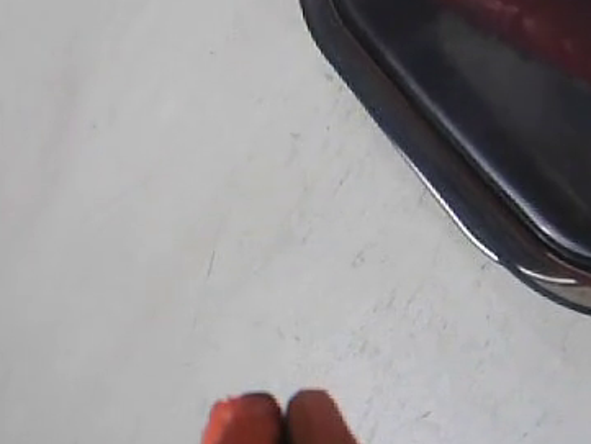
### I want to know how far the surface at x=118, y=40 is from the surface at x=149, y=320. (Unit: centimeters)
Roughly 14.2 cm.

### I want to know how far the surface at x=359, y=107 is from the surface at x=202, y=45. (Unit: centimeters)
Roughly 9.4 cm.

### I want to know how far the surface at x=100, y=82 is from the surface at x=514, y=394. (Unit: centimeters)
Roughly 25.8 cm.

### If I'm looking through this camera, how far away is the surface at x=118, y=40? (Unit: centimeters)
40.8 cm from the camera.

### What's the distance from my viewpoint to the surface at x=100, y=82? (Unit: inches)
Around 16.3 in.

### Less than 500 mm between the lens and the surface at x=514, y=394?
Yes.

